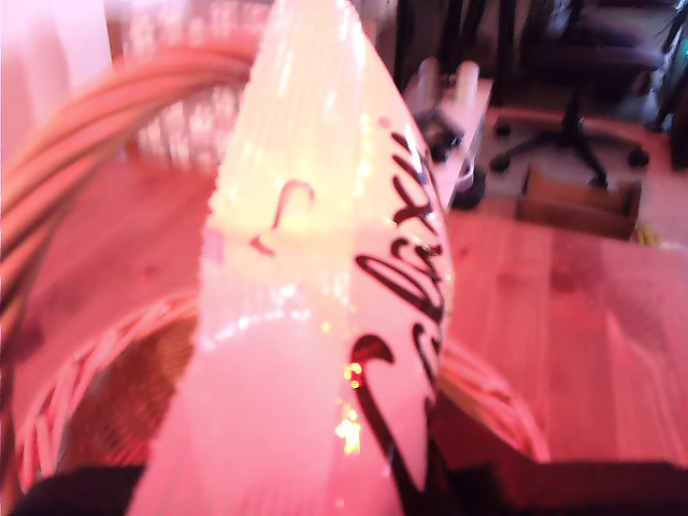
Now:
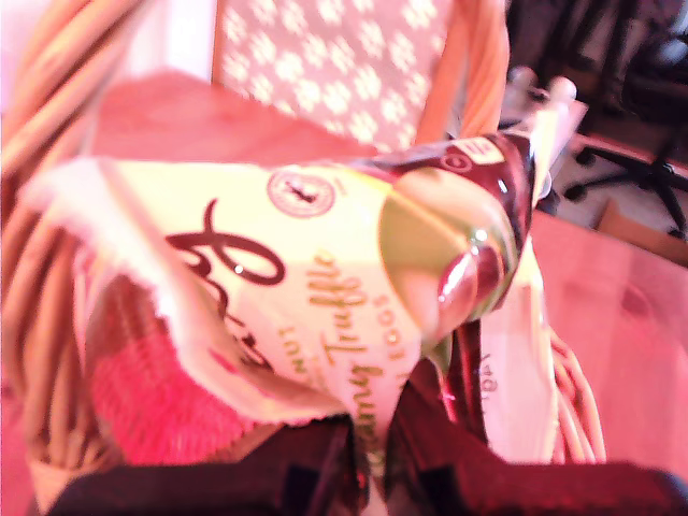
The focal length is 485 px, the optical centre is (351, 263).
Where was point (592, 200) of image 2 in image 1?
[517, 166]
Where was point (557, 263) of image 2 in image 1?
[488, 259]
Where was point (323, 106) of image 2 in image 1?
hidden
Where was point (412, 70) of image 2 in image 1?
hidden
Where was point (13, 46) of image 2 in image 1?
out of view
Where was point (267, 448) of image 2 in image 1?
on the gripper
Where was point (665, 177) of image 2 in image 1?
[578, 132]
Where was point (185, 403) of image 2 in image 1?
out of view
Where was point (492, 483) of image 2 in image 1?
on the gripper
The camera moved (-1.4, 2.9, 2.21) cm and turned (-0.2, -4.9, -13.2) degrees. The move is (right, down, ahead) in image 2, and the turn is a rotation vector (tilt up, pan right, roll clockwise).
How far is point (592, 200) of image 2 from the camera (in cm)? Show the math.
Match in image 1: (517, 166)
Lens distortion: small
With the camera's turn undone = (517, 166) rotated by (0.2, 4.9, 13.2) degrees = (584, 208)
Shift in x = 584 − 592 = -8 px, too small to triangulate
Estimated depth ≈ 166.1 cm
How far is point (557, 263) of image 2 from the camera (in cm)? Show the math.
Match in image 1: (488, 259)
Lens distortion: small
With the camera's turn undone = (488, 259) rotated by (0.2, 4.9, 13.2) degrees = (531, 294)
Shift in y = 294 − 263 = 31 px
Pixels from centre = 294 − 263 = 31 px
Depth = (focal length × move down − pixels from centre × move ahead) / shift = (485 × 2.9 − 31 × 2.21) / 31 = (1406.5 − 68.51) / 31 = 1337.99 / 31 = 43.2 cm
